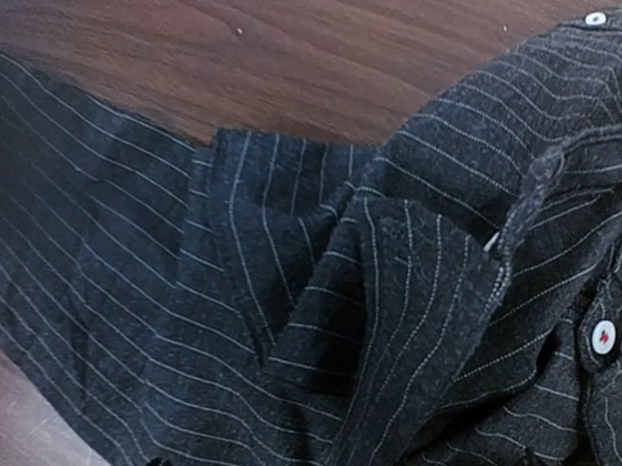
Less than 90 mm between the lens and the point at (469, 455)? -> no
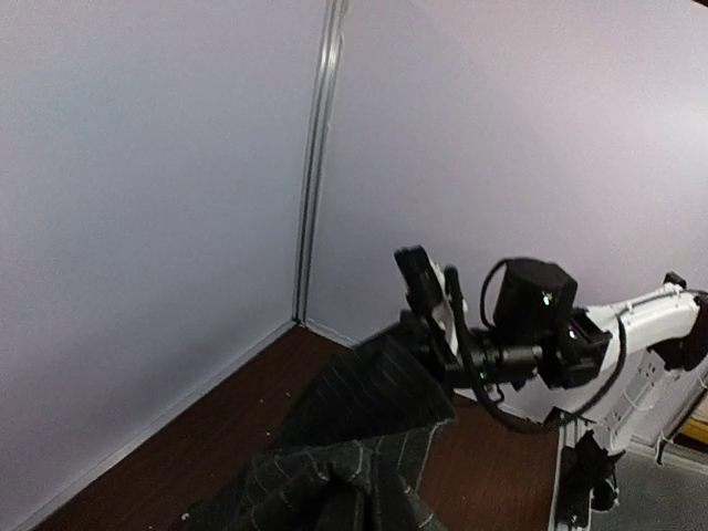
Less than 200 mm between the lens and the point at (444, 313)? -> no
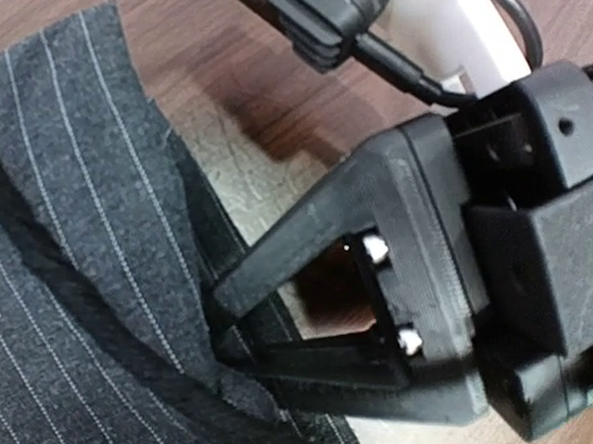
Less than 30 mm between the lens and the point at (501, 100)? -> no
